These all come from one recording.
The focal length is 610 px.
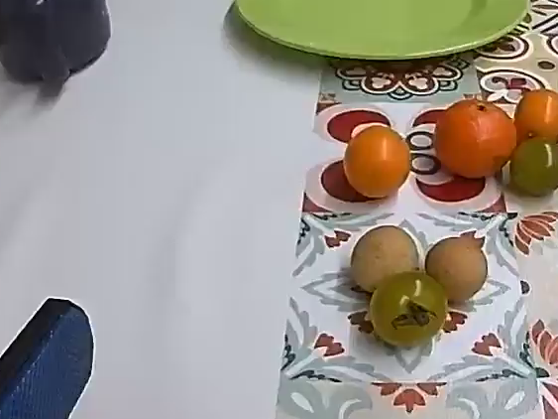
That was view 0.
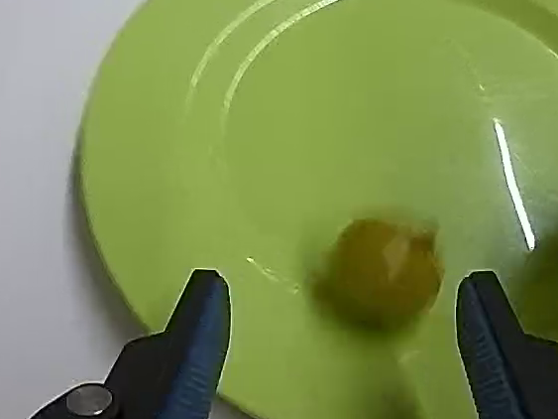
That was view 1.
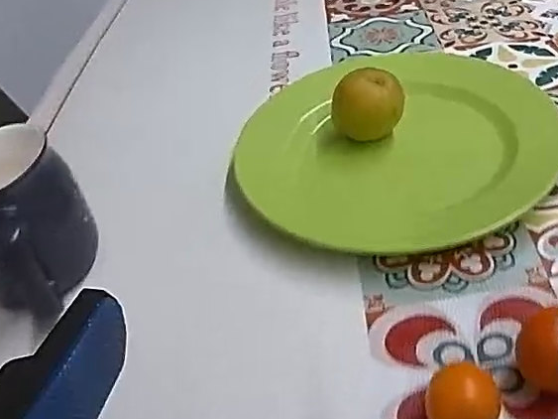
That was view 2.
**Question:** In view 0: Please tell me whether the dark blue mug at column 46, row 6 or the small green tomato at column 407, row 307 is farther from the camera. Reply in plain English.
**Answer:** The dark blue mug.

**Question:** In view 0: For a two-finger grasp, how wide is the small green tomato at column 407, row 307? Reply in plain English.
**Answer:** 31 mm

